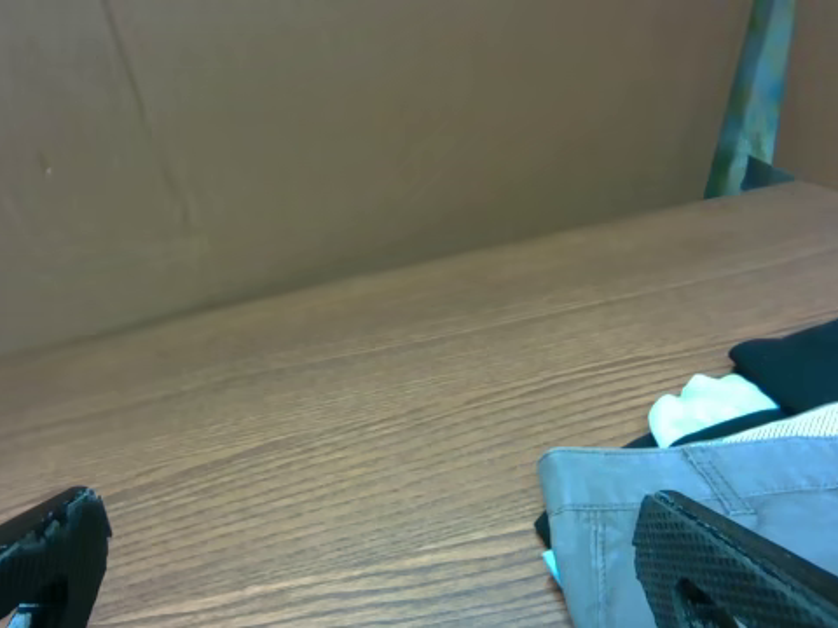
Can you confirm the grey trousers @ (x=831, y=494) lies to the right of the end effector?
yes

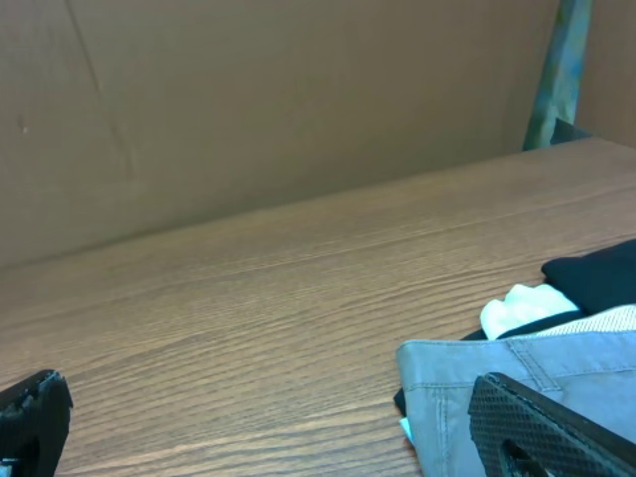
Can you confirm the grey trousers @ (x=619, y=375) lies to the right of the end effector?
yes

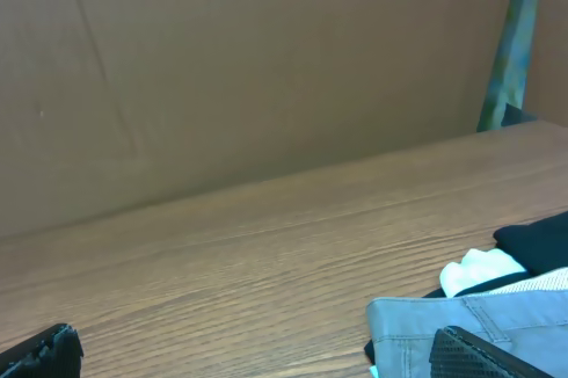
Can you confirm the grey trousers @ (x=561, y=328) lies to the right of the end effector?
yes

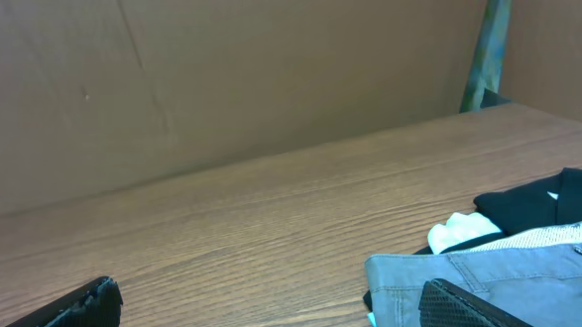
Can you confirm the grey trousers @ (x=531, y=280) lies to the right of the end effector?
yes

